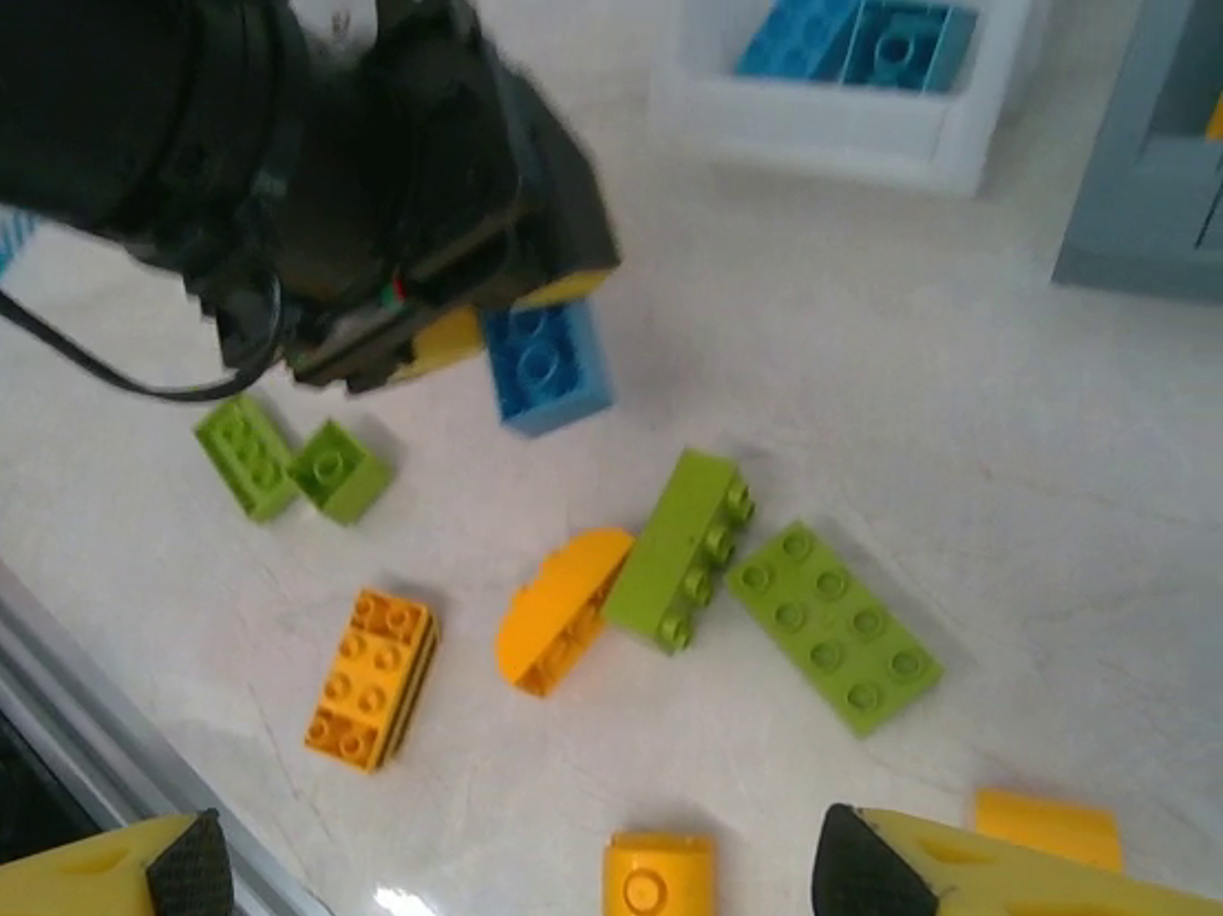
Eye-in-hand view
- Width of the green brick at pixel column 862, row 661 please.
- Side to side, the width of the green brick at pixel column 862, row 661 is about 0.031 m.
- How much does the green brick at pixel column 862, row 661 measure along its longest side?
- In the real world, the longest dimension of the green brick at pixel column 862, row 661 is about 0.062 m.
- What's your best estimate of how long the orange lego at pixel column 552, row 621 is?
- A ruler laid along the orange lego at pixel column 552, row 621 would read about 0.062 m.
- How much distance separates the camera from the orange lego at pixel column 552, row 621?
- Seen from the camera, the orange lego at pixel column 552, row 621 lies at a depth of 0.286 m.
